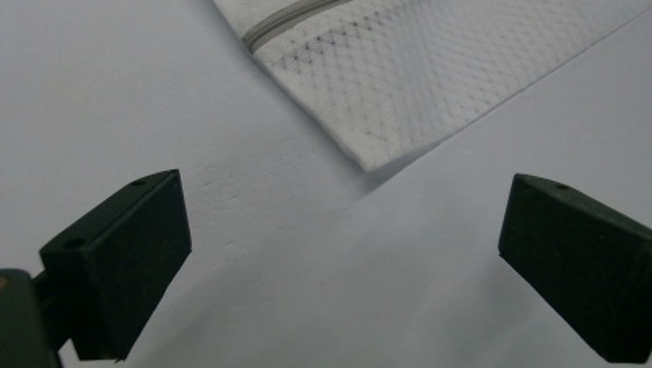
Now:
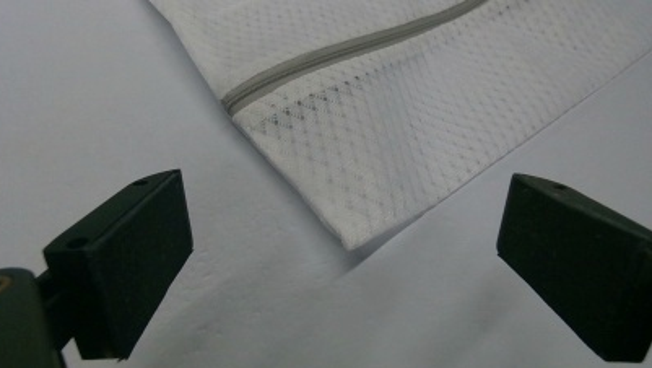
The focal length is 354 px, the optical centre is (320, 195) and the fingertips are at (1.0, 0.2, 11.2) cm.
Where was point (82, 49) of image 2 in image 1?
out of view
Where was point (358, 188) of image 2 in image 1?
[376, 115]
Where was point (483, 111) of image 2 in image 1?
[505, 45]
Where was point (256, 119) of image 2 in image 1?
[276, 55]
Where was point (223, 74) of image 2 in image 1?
[243, 12]
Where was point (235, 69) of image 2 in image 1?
[255, 7]
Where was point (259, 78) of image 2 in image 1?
[278, 15]
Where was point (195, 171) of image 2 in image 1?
[219, 107]
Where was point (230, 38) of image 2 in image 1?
out of view
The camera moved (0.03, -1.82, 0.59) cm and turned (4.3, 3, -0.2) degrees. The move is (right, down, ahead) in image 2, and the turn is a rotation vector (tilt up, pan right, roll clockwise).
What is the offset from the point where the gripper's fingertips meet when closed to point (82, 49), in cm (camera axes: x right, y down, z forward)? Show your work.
Match in image 1: out of view, so can't triangulate
Estimated depth ≈ 19.2 cm
Right of the camera ≈ -13.1 cm
Down from the camera ≈ -8.0 cm
Offset = (right, down, depth) - fingertips = (-13.1, -8.0, 19.2) - (1.0, 0.2, 11.2) = (-14.1, -8.2, 8.0) cm
Between the fingers? no
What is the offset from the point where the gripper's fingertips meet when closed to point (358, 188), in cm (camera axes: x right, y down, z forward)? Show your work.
Match in image 1: (376, 115)
Lens distortion: small
With the camera's turn undone = (376, 115) rotated by (-4.3, -3, 0.2) degrees = (357, 143)
Disparity in y = 143 - 188 = -45 px
Pixels from centre = 143 - 195 = -52 px
Depth = (focal length × move down - pixels from centre × move ahead) / disparity = (354 × (-1.82) - (-52) × 0.59) / (-45) = (-644.28 - (-30.68)) / (-45) = -613.6 / (-45) = 13.6 cm
Right of the camera = (x - centre x) × depth / focal length = (358 - 320) × 13.6 / 354 = 1.5 cm
Down from the camera = (y - centre y) × depth / focal length = (188 - 195) × 13.6 / 354 = -0.3 cm
Offset = (right, down, depth) - fingertips = (1.5, -0.3, 13.6) - (1.0, 0.2, 11.2) = (0.5, -0.5, 2.4) cm
Between the fingers? no
